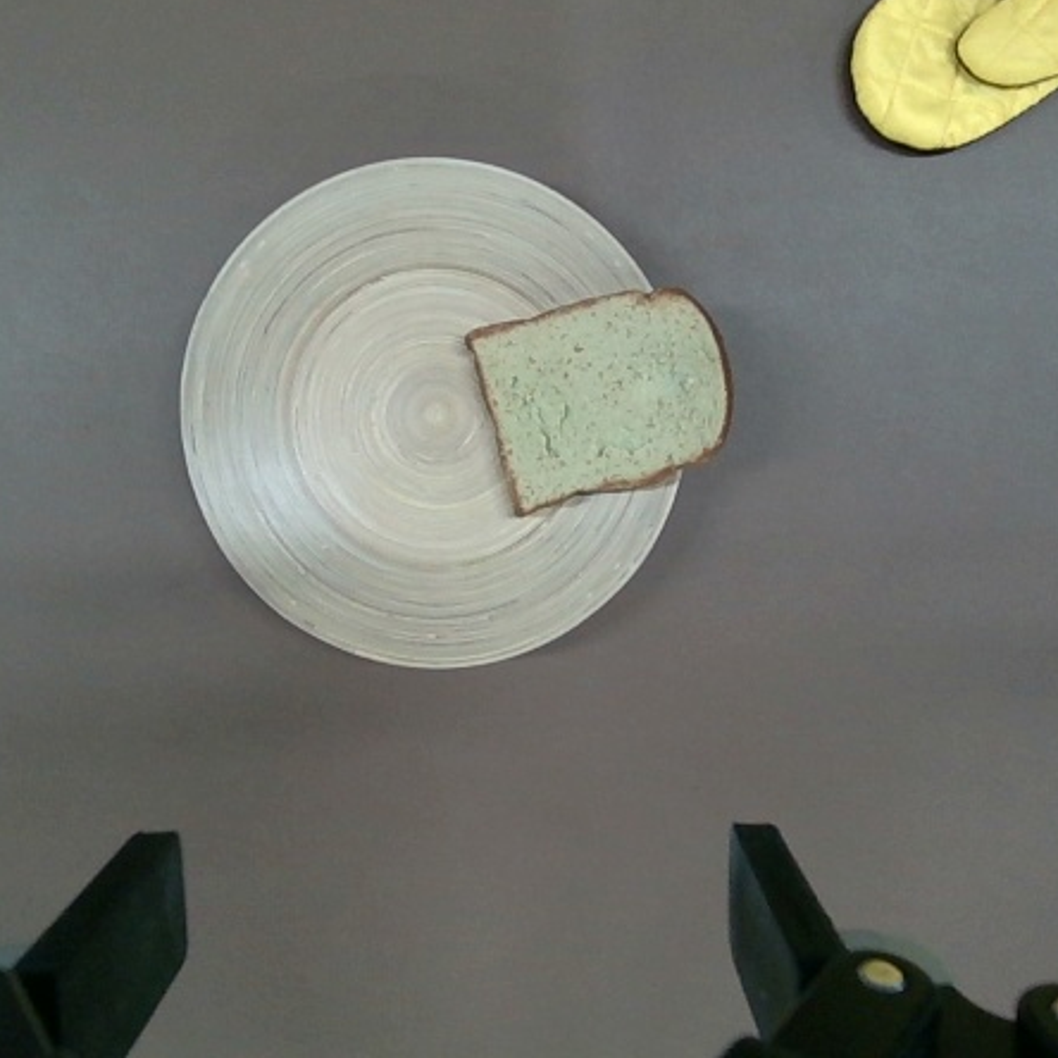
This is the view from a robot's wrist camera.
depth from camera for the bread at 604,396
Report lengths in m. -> 0.533 meters
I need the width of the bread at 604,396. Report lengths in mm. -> 143 millimeters
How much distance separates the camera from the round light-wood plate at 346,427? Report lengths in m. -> 0.581 meters
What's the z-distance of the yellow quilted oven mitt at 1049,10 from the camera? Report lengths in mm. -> 517 millimeters
